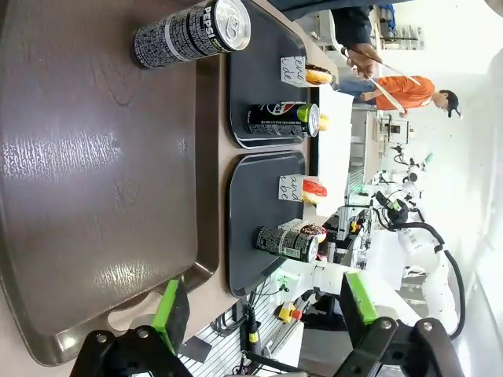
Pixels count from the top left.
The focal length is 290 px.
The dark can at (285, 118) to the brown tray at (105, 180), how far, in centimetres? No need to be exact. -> 28 centimetres
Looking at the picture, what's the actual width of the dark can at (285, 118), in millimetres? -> 54 millimetres
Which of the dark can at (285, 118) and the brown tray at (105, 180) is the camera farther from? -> The dark can
